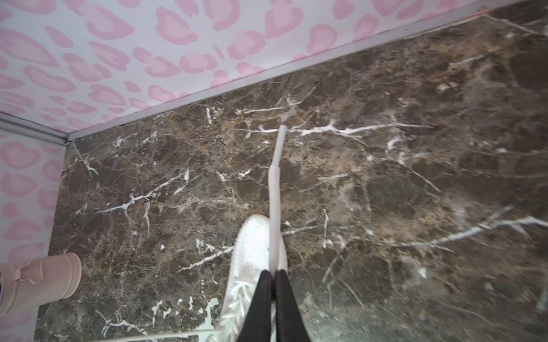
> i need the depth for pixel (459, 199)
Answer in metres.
0.260 m
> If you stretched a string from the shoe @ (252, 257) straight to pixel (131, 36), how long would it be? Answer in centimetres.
40.1 cm
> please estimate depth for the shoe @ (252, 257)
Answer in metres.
0.298 m
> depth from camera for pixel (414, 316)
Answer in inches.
9.9 in
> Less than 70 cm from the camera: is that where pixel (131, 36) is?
yep
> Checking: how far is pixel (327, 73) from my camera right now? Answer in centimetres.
35.3 cm
